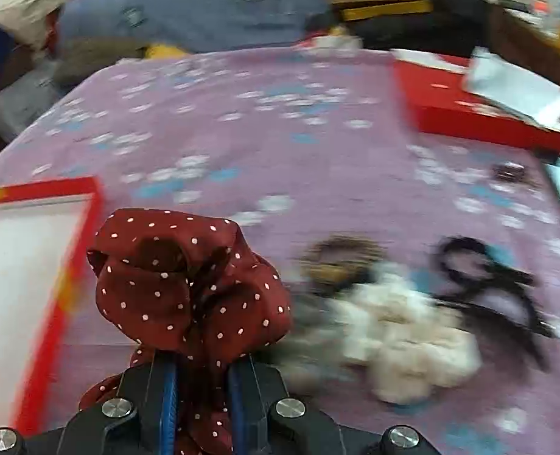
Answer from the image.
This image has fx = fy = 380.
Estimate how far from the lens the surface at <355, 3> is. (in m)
~1.139 meters
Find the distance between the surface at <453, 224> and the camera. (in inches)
~12.3 inches
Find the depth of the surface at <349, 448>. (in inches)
~2.7 inches
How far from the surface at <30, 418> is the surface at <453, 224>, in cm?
~36.2 centimeters
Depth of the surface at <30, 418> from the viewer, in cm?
~17.5 centimeters
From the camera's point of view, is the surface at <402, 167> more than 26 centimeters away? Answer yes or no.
yes
